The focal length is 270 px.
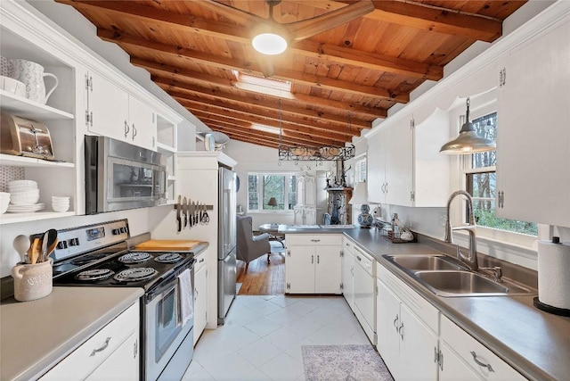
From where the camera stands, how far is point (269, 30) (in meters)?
1.38

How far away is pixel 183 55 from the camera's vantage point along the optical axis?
2568 millimetres

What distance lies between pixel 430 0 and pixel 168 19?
5.87 feet

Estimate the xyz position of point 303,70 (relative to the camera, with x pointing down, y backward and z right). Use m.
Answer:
(-1.18, -2.63, 0.18)

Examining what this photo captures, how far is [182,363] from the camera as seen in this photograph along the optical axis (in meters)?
2.06

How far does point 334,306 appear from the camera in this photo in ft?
11.0

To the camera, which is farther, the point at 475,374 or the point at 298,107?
the point at 298,107

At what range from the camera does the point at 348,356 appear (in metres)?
2.35

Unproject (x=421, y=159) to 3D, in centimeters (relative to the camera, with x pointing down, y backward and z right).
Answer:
(-28, -245, 125)

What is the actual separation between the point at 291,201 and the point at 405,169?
5.45 meters

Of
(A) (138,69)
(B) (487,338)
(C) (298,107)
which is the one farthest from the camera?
(C) (298,107)

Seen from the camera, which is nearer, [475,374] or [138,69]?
[475,374]

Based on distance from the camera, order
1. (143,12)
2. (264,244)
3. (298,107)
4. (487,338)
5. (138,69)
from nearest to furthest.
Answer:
(487,338), (143,12), (138,69), (298,107), (264,244)

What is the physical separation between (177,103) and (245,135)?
2789mm

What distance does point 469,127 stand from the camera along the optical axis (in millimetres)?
1742

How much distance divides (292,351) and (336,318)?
78 cm

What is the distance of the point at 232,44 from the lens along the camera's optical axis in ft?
7.81

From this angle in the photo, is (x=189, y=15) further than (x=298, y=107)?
No

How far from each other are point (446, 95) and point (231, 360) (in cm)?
277

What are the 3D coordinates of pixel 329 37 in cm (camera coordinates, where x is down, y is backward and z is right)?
(-115, -203, 33)

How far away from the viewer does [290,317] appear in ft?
10.2

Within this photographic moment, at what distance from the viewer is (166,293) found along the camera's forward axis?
1.80 meters

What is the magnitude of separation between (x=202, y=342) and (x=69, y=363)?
1780 millimetres
